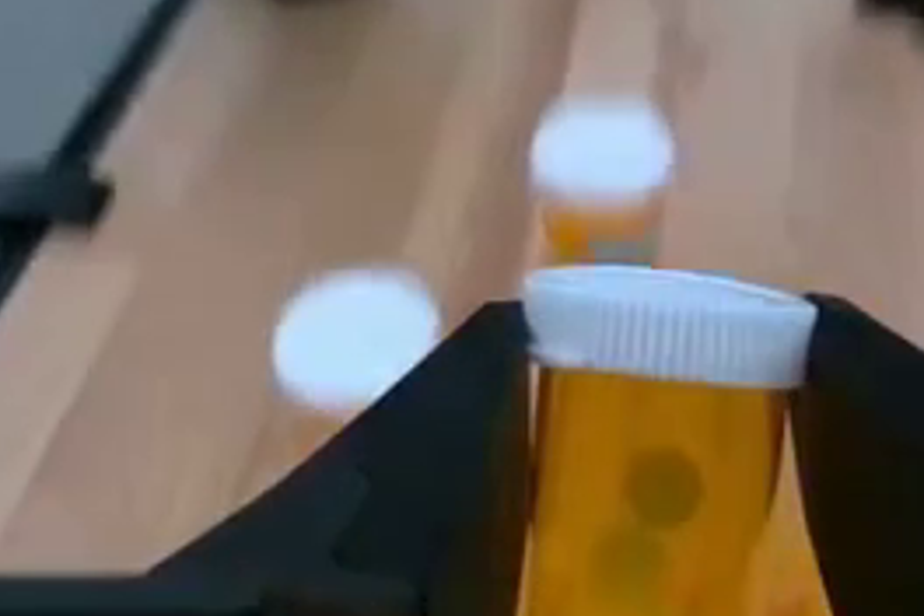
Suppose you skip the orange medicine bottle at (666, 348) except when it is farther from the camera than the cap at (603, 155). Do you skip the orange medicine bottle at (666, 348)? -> yes
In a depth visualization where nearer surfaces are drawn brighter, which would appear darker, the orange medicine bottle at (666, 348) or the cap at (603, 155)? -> the cap
